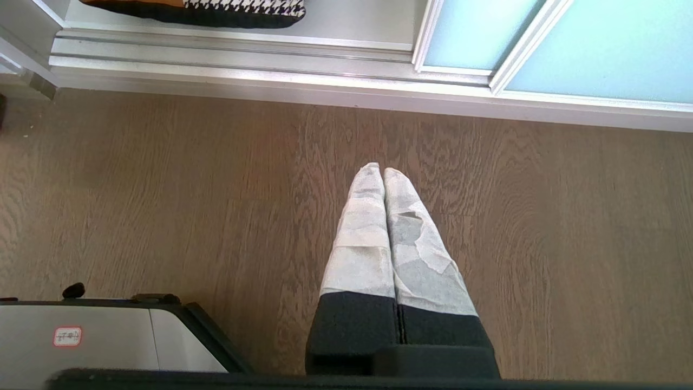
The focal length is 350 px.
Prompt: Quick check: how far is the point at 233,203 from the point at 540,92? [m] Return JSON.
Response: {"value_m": 0.655}

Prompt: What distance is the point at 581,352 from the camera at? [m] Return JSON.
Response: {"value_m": 0.664}

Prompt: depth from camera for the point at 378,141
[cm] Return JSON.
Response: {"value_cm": 74.5}

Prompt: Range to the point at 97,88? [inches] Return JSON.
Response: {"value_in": 29.9}

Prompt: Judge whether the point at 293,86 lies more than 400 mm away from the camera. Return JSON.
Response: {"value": true}

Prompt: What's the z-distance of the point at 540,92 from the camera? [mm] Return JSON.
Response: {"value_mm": 681}

